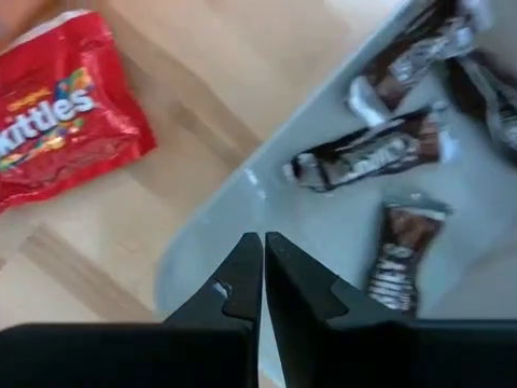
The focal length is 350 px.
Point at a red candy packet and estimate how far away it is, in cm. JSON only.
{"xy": [45, 114], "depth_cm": 16.1}
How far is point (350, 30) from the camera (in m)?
0.180
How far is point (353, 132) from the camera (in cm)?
17.4
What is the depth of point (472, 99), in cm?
16.9
